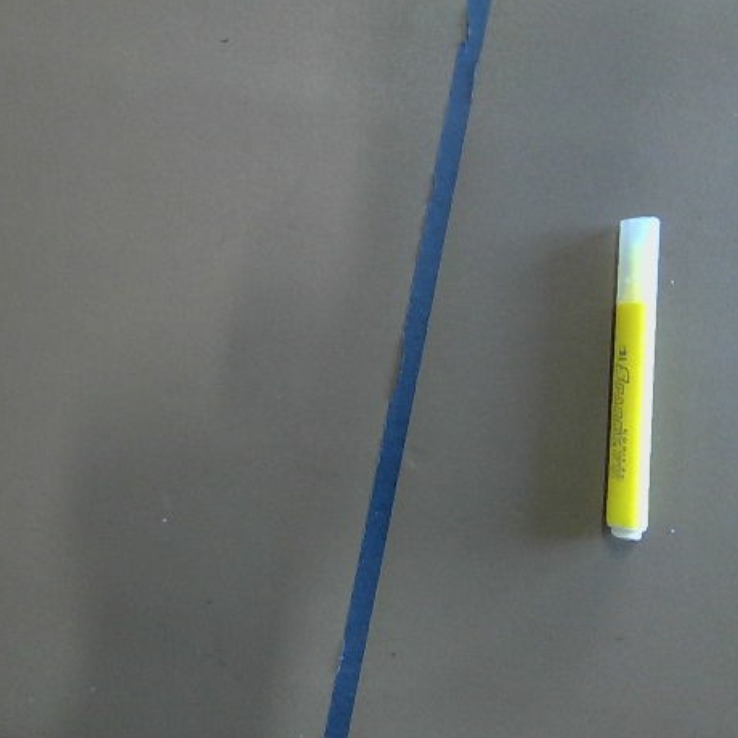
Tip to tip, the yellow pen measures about 13.4 cm.
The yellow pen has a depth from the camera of 30.8 cm.
